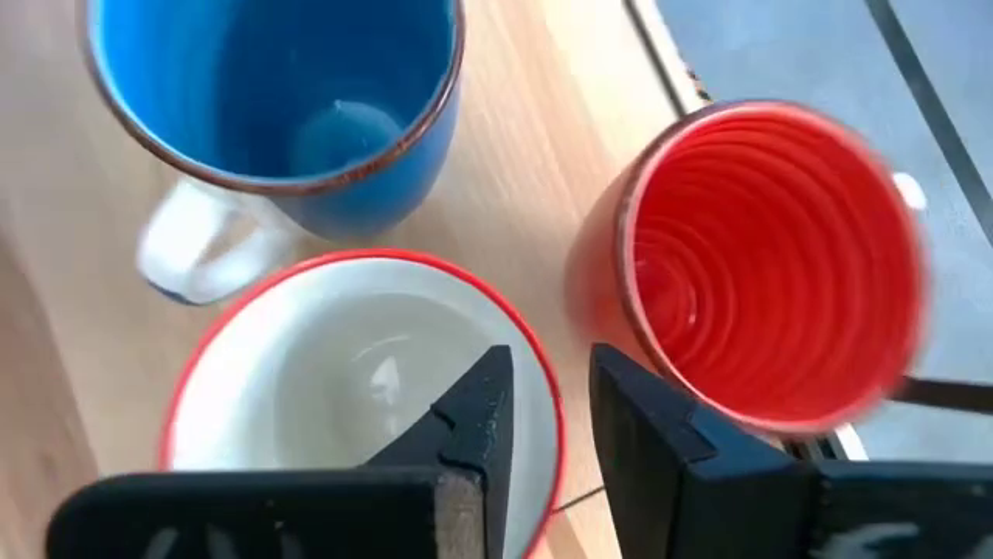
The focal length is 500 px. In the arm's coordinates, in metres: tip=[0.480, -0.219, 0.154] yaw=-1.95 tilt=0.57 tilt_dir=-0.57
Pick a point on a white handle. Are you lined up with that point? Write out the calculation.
White handle: at (197, 210)
Spot straight below the gripper: (501, 372)
Error right in the image ≈ -0.089 m
Error up in the image ≈ 0.040 m
Image right, in the arm's axes = (cos(yaw), sin(yaw)) = (cos(-1.95), sin(-1.95)) = (-0.370, -0.929)
Image up, in the arm's axes = (-sin(yaw), cos(yaw)) = (0.929, -0.370)
Move = error right × image right + error up × image up = -0.089 × (-0.370, -0.929) + 0.040 × (0.929, -0.370) = (0.070, 0.068) m
New position = tip + move = (0.480, -0.219) + (0.070, 0.068) = (0.550, -0.151) m
Distance to move = √(0.070² + 0.068²) = 0.098 m
Lined up (within 0.02 m)? 0.098 ≥ 0.02, so no
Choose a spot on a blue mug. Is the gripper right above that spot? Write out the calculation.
Blue mug: at (287, 95)
Spot straight below the gripper: (501, 372)
Error right in the image ≈ -0.089 m
Error up in the image ≈ 0.109 m
Image right, in the arm's axes = (cos(yaw), sin(yaw)) = (cos(-1.95), sin(-1.95)) = (-0.370, -0.929)
Image up, in the arm's axes = (-sin(yaw), cos(yaw)) = (0.929, -0.370)
Move = error right × image right + error up × image up = -0.089 × (-0.370, -0.929) + 0.109 × (0.929, -0.370) = (0.134, 0.042) m
New position = tip + move = (0.480, -0.219) + (0.134, 0.042) = (0.614, -0.177) m
Distance to move = √(0.134² + 0.042²) = 0.140 m
Lined up (within 0.02 m)? 0.140 ≥ 0.02, so no
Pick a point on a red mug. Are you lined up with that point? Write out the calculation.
Red mug: at (787, 347)
Spot straight below the gripper: (501, 372)
Error right in the image ≈ 0.093 m
Error up in the image ≈ 0.008 m
Image right, in the arm's axes = (cos(yaw), sin(yaw)) = (cos(-1.95), sin(-1.95)) = (-0.370, -0.929)
Image up, in the arm's axes = (-sin(yaw), cos(yaw)) = (0.929, -0.370)
Move = error right × image right + error up × image up = 0.093 × (-0.370, -0.929) + 0.008 × (0.929, -0.370) = (-0.027, -0.089) m
New position = tip + move = (0.480, -0.219) + (-0.027, -0.089) = (0.453, -0.308) m
Distance to move = √((-0.027)² + (-0.089)²) = 0.093 m
Lined up (within 0.02 m)? 0.093 ≥ 0.02, so no
